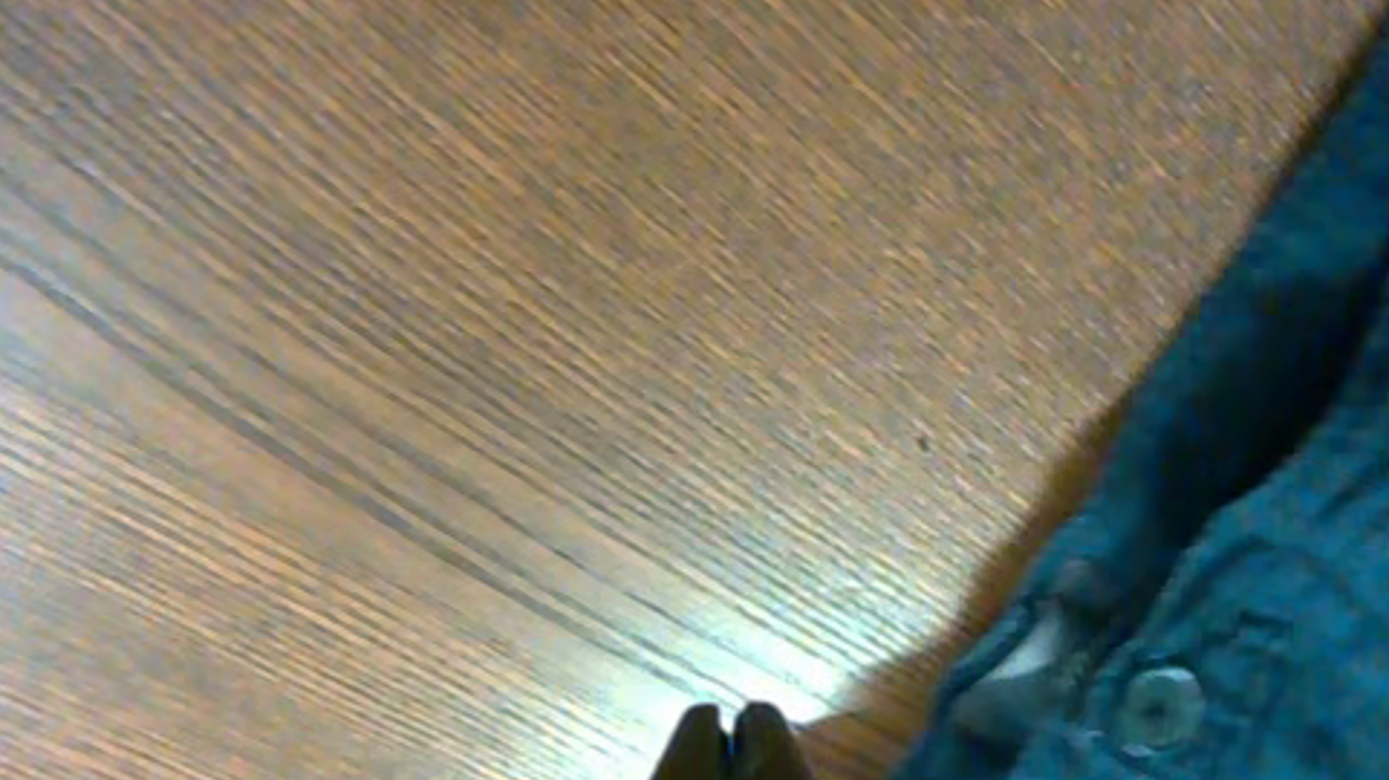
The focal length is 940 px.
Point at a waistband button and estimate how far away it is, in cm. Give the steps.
Location: (1150, 709)
Edges: (1114, 719), (1201, 699)
Span in the image = √((1201 − 1114)² + (719 − 699)²) = 89 px
True span ≈ 1.8 cm
Distance from the camera = focal length × true span / span in the image = 940 × 1.8 / 89 = 19.0 cm
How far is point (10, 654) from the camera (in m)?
0.153
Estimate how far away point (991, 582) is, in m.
0.178
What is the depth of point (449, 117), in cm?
13.5
